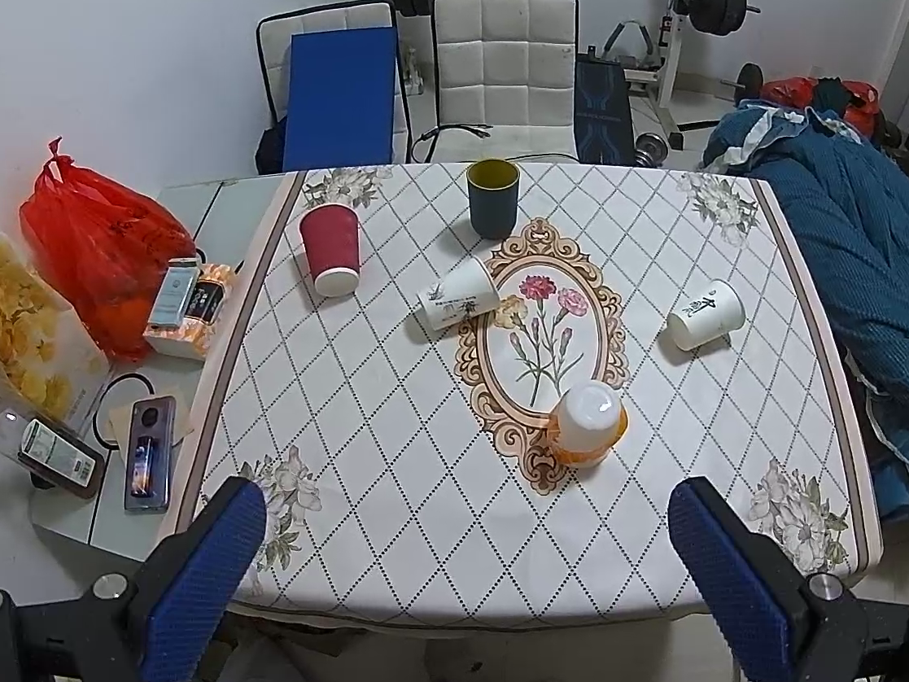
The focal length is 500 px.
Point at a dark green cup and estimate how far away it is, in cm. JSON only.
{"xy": [494, 180], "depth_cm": 68.0}
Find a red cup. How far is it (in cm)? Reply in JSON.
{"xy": [327, 228], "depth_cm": 65.2}
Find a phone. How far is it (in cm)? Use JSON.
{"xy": [155, 415], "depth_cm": 57.8}
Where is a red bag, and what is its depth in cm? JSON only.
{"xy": [101, 242], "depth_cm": 56.0}
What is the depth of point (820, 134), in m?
1.401
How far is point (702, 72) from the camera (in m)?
2.205
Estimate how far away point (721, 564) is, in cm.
8.2
